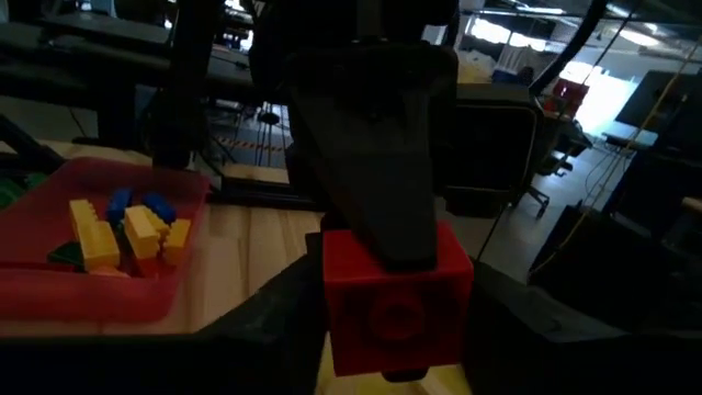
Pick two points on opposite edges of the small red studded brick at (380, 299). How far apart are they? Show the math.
Actual size ≈ 3.2 cm
Opposite edges: (328, 304), (469, 291)
Size in the image = √((469 - 328)² + (304 - 291)²) = 142 px
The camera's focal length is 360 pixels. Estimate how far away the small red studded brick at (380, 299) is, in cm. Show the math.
Depth = focal length × actual size / size in the image = 360 × 3.2 / 142 = 8.1 cm
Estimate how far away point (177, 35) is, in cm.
45.3
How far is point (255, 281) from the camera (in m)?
0.476
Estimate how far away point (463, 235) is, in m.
2.643
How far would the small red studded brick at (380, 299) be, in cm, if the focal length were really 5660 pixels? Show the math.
Depth = focal length × actual size / size in the image = 5660 × 3.2 / 142 = 127.5 cm
